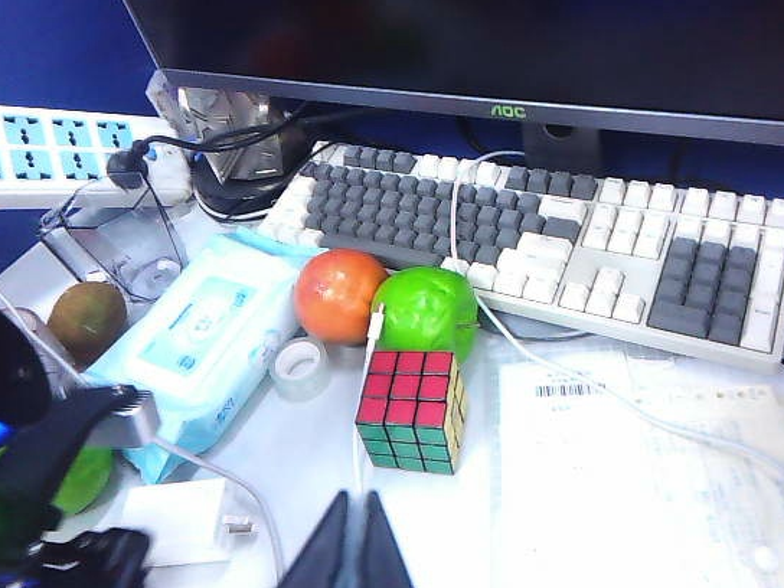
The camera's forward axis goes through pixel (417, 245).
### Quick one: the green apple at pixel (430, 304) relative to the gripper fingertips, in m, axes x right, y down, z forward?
(0.018, 0.004, 0.359)

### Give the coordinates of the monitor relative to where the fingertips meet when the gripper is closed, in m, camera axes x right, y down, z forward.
(0.136, -0.156, 0.248)

